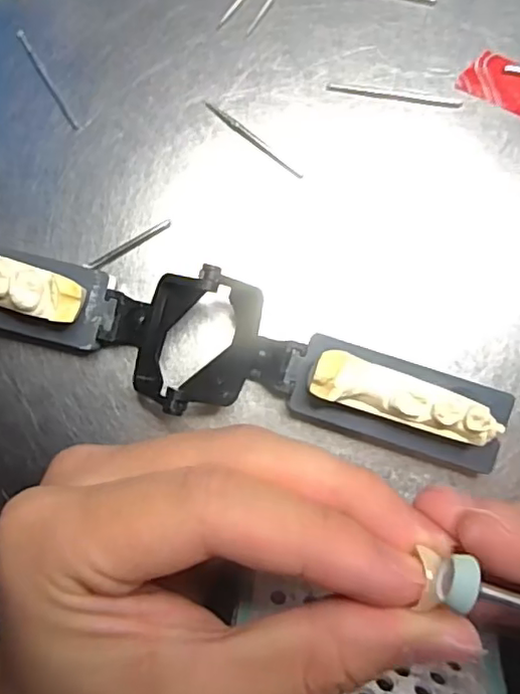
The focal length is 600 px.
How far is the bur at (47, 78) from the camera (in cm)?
20.9
